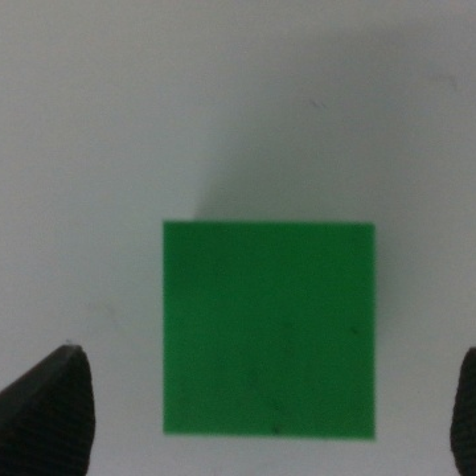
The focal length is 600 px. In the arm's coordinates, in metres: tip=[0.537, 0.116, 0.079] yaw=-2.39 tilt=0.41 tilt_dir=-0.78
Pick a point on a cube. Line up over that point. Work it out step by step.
Cube: pixel (267, 328)
Going straight down, the gripper lands at: (264, 389)
Gap right in the image ≈ 0.002 m
Gap up in the image ≈ 0.013 m
Image right, in the arm's axes = (cos(yaw), sin(yaw)) = (cos(-2.39), sin(-2.39)) = (-0.731, -0.683)
Image up, in the arm's axes = (-sin(yaw), cos(yaw)) = (0.683, -0.731)
Move = gap right × image right + gap up × image up = 0.002 × (-0.731, -0.683) + 0.013 × (0.683, -0.731) = (0.007, -0.011) m
New position = tip + move = (0.537, 0.116) + (0.007, -0.011) = (0.544, 0.105) m
Distance to move = √(0.007² + (-0.011)²) = 0.013 m
Lined up before moving (within 0.02 m)? 0.013 < 0.02, so yes
